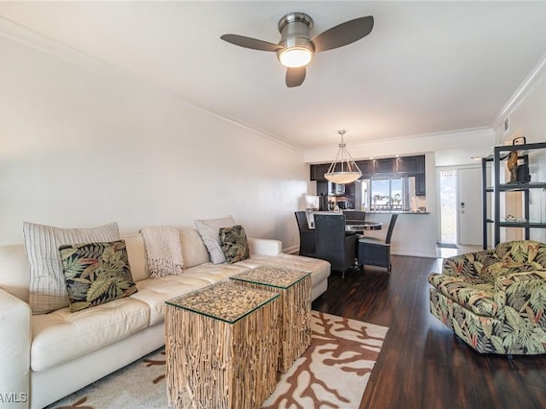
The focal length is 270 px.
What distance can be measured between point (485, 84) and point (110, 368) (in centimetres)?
460

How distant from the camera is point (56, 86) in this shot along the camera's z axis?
235cm

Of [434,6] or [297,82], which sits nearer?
[434,6]

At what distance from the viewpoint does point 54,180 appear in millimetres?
2322

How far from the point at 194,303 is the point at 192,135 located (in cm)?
270

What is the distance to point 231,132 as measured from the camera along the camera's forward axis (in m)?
4.43

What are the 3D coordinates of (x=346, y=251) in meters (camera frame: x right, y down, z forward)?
(1.17, 0.75, 4.33)

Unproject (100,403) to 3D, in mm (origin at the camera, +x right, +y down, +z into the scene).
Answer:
(-1030, 1190, 1586)

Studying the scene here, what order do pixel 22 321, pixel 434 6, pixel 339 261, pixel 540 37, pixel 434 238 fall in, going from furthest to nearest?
1. pixel 434 238
2. pixel 339 261
3. pixel 540 37
4. pixel 434 6
5. pixel 22 321

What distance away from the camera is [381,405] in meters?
1.59

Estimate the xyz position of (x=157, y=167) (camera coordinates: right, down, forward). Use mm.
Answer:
(-1391, -444, 3201)

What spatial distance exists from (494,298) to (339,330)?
124 cm

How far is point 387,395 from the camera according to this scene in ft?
5.51

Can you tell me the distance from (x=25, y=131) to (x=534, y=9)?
3.99 m

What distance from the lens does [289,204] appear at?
6239 mm

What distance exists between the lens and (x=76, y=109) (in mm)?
2474

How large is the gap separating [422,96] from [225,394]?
3.87m

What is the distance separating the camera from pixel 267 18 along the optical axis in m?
2.00

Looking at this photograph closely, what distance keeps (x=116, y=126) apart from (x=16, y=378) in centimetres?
226

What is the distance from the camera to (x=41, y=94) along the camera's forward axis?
226 centimetres

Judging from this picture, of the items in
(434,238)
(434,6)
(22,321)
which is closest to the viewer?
(22,321)

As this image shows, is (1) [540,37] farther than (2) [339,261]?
No
